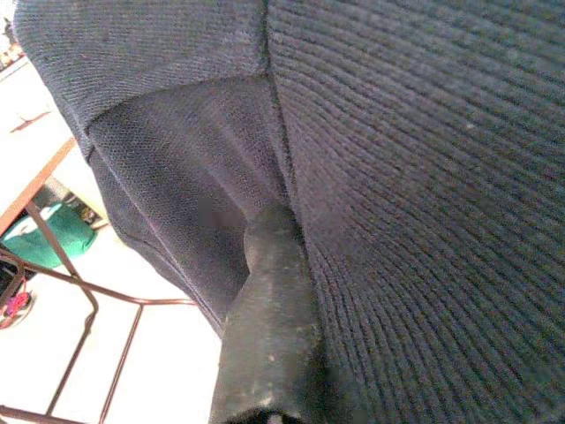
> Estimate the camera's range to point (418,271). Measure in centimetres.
5.6 cm
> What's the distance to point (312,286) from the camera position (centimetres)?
6.4 cm
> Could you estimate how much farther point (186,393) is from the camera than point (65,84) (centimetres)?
77.1 cm
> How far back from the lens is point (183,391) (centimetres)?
87.3 cm
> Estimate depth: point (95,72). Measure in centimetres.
9.2 cm
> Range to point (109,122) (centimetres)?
10.0 cm
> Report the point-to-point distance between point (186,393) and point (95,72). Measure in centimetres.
93.4 cm
